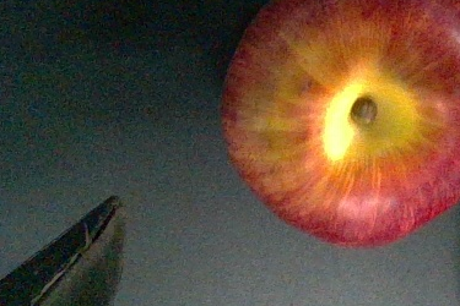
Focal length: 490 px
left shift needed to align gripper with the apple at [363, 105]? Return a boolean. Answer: False
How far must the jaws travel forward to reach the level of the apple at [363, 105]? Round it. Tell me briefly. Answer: Along the tool axis, the apple at [363, 105] sits beyond the tool tip by 1 inch.
